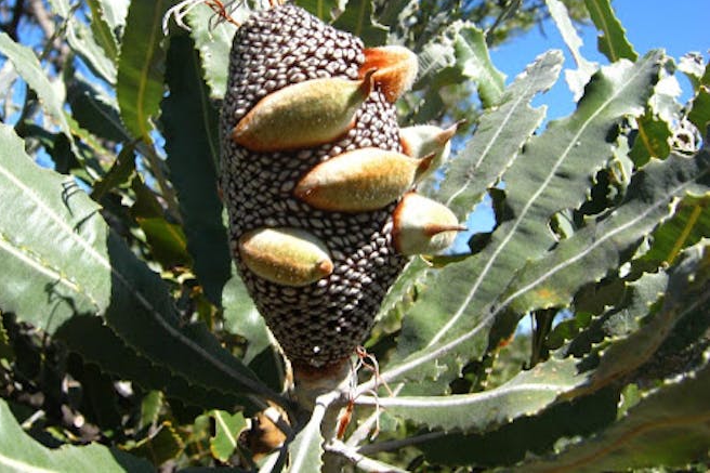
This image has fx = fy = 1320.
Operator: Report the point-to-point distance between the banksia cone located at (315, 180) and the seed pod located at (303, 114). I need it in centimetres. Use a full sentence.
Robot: The 3D distance between the banksia cone located at (315, 180) and the seed pod located at (303, 114) comes to 1.5 centimeters.
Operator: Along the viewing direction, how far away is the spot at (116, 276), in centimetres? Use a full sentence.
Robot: From where the picture was taken, the spot at (116, 276) is about 33.6 centimeters away.
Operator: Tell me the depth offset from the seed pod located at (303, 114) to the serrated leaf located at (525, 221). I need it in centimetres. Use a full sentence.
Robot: The additional distance from the camera to the serrated leaf located at (525, 221), beyond the seed pod located at (303, 114), is 5.7 centimeters.
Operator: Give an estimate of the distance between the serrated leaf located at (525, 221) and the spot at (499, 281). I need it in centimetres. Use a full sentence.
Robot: Measured point to point, the serrated leaf located at (525, 221) and the spot at (499, 281) are 2.0 centimeters apart.
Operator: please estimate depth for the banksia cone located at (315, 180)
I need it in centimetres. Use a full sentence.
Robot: The distance between the camera and the banksia cone located at (315, 180) comes out to 30.4 centimeters.
